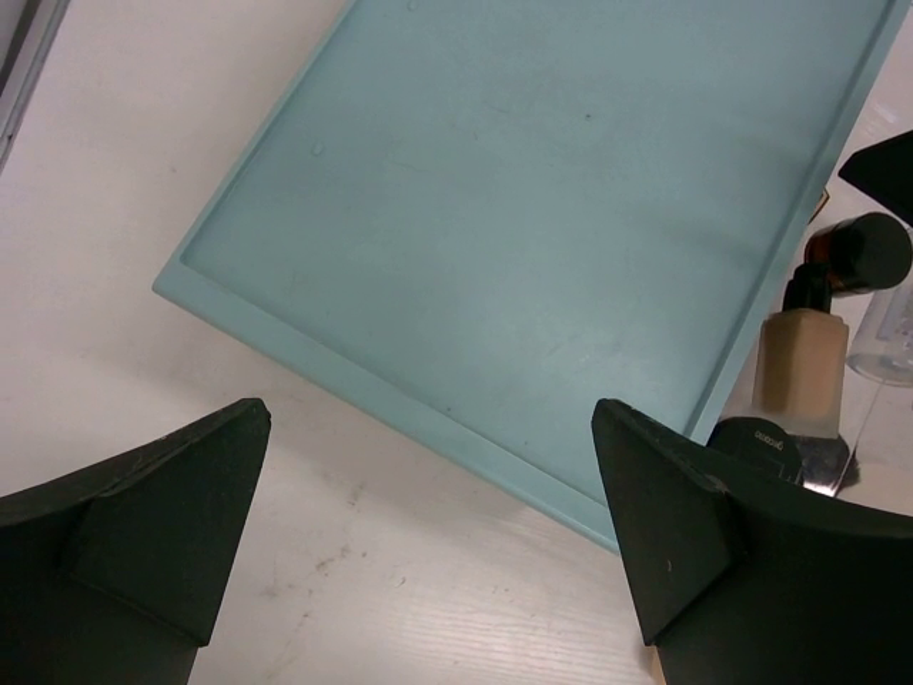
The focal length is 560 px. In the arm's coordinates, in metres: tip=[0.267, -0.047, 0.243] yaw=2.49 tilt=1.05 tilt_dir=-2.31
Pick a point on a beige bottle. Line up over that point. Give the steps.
Beige bottle: at (803, 338)
Spot straight below the gripper: (418, 419)
Error right in the picture ≈ 0.216 m
Error up in the picture ≈ 0.044 m
Picture right, in the arm's axes = (cos(yaw), sin(yaw)) = (cos(2.49), sin(2.49)) = (-0.795, 0.606)
Picture up, in the arm's axes = (-sin(yaw), cos(yaw)) = (-0.606, -0.795)
Move = error right × picture right + error up × picture up = 0.216 × (-0.795, 0.606) + 0.044 × (-0.606, -0.795) = (-0.198, 0.096) m
New position = tip + move = (0.267, -0.047) + (-0.198, 0.096) = (0.069, 0.049) m
Distance to move = √((-0.198)² + 0.096²) = 0.220 m
Lined up before moving (within 0.02 m)? 0.220 ≥ 0.02, so no
